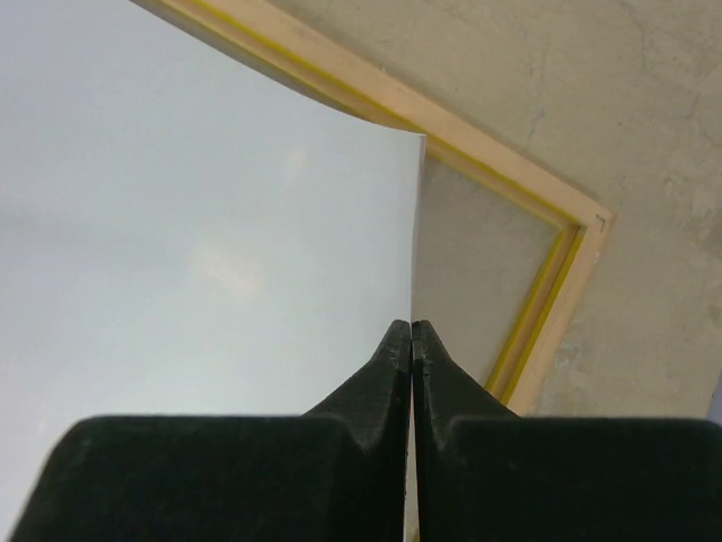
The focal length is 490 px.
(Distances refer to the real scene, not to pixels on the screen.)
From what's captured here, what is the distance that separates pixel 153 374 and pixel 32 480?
0.231ft

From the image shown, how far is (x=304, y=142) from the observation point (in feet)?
0.796

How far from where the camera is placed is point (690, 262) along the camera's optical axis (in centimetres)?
30.2

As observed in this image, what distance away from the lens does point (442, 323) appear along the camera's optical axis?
0.271m

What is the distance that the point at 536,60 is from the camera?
26.5 cm

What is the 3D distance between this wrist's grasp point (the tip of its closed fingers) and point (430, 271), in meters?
0.121

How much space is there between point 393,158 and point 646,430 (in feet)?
0.748

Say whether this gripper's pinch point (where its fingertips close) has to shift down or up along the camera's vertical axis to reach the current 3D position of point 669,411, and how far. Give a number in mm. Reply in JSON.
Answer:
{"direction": "down", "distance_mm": 79}

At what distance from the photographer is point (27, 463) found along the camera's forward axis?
23.8 cm

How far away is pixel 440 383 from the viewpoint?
0.092m

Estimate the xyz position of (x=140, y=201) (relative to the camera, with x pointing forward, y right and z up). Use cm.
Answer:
(23.4, -9.9, 3.1)

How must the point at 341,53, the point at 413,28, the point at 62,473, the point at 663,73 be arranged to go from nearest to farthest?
the point at 62,473 → the point at 341,53 → the point at 413,28 → the point at 663,73

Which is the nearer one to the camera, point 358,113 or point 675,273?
point 358,113

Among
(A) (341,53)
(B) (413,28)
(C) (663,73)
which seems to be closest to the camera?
(A) (341,53)

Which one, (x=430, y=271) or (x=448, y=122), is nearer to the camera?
(x=448, y=122)

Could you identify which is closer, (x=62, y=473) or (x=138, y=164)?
(x=62, y=473)

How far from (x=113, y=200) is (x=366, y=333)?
0.133 m

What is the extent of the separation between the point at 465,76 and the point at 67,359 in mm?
238

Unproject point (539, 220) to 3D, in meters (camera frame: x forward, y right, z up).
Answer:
(0.275, 0.104, 0.029)

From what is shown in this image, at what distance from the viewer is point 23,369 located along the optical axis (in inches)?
9.20

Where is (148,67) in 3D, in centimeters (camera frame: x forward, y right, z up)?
(22.9, -9.3, 9.0)

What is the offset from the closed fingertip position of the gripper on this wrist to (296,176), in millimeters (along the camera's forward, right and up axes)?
(95, -46, 63)

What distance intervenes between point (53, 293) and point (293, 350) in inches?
4.28

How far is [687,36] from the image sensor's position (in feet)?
0.923

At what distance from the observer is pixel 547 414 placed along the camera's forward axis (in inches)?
11.48

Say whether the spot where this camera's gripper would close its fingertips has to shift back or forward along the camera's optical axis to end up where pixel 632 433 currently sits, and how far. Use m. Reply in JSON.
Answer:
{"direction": "back", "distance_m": 0.117}
